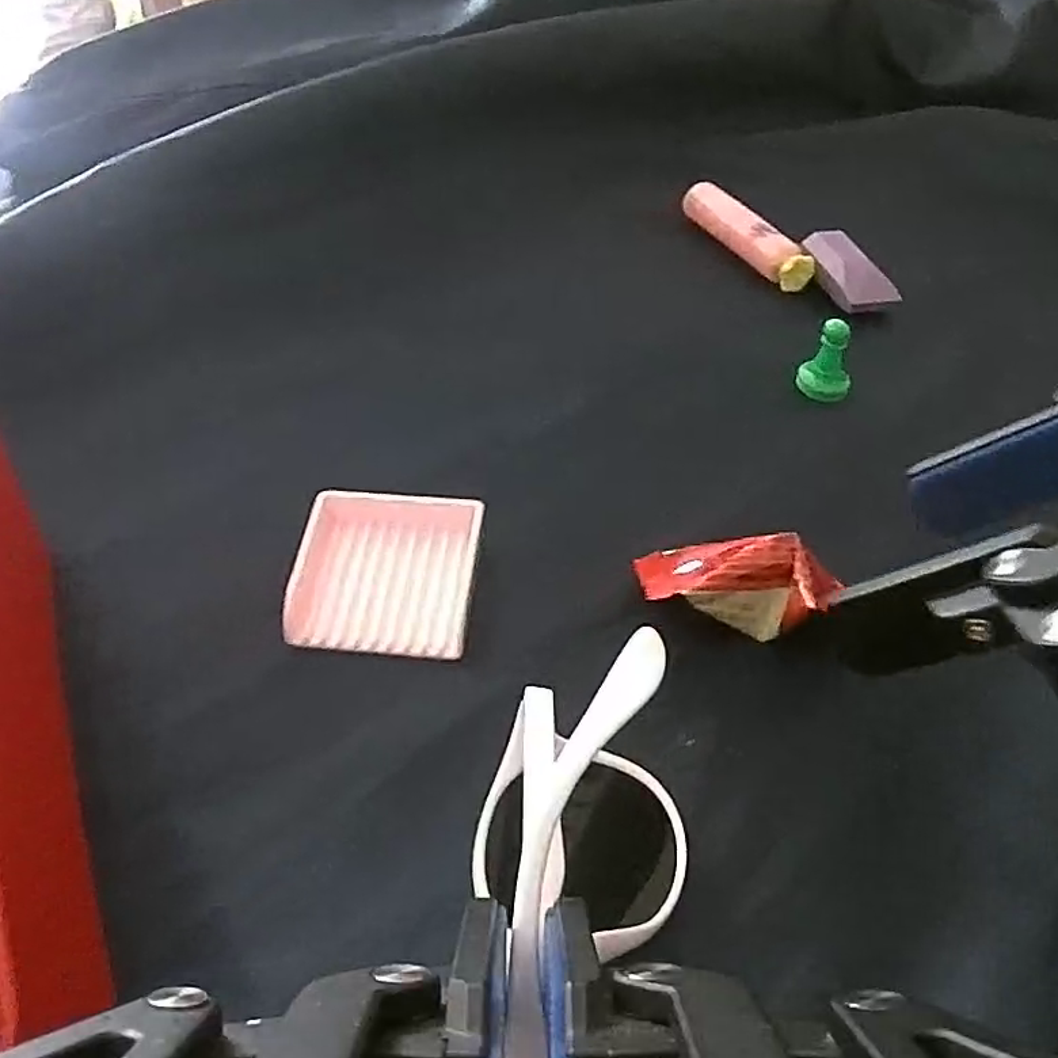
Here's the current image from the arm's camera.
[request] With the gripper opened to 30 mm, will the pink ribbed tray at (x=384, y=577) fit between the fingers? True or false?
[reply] False
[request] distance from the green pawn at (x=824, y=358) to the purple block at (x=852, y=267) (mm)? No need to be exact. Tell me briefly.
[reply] Roughly 60 mm.
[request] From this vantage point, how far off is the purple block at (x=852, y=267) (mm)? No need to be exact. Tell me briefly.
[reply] Approximately 320 mm.
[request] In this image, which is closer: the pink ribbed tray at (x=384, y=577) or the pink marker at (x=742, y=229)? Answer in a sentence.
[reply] The pink ribbed tray is closest.
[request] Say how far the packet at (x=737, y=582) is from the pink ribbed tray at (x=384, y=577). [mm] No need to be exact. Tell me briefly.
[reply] 84 mm
